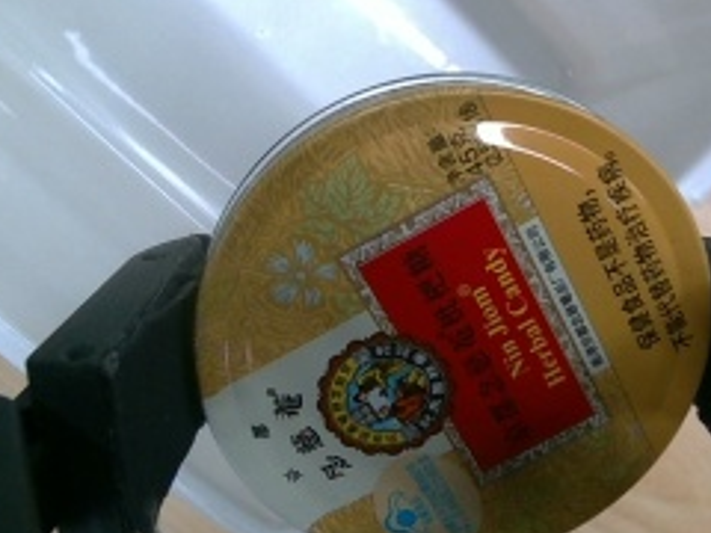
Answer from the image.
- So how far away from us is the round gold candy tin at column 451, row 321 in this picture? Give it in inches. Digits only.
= 2.8
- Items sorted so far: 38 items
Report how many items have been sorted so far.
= So far, 38 items have been sorted.
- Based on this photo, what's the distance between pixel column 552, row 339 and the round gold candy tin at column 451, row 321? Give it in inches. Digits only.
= 0.5
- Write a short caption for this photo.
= A dark gripper holds a round gold tin of Nin Jiom Herbal Candy.
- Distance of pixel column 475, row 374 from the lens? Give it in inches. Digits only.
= 2.9
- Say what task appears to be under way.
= The gripper seems to be picking up or moving a round tin, with a whitish, shiny surface behind it.
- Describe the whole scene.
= A round, mostly gold tin with a red label and a circular emblem is held between dark gripper jaws. Behind it is a shiny, whitish surface with bright reflections, and patches of a light brown surface show near the edges.
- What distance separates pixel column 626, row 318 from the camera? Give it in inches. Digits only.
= 2.9
